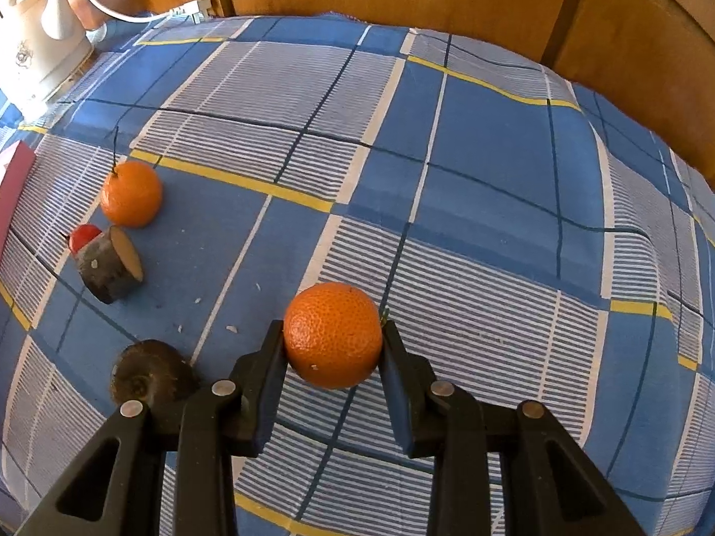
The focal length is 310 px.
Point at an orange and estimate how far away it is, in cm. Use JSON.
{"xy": [334, 338], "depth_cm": 9.5}
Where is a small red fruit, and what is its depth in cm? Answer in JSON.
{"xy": [83, 233], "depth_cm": 14.2}
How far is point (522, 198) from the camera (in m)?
0.160
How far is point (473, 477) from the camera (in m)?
0.045
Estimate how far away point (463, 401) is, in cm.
6.8
